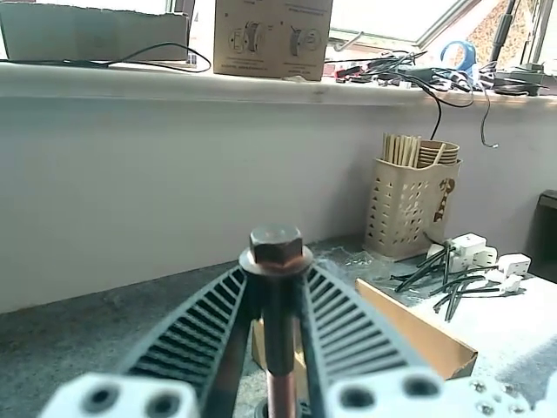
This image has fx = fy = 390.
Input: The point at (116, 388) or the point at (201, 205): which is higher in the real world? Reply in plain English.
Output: It's the point at (116, 388).
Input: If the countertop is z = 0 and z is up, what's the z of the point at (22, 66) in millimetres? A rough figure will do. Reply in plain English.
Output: It's 250mm up.
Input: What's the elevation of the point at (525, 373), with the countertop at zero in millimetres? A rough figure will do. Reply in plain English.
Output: It's 0mm up.
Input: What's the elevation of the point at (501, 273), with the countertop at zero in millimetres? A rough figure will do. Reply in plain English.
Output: Its height is 0mm.
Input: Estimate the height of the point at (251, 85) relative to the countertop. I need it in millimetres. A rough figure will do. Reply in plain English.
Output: It's 236mm up.
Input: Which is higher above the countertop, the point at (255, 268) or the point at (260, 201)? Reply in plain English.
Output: It's the point at (255, 268).
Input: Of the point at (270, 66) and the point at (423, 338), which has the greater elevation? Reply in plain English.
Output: It's the point at (270, 66).
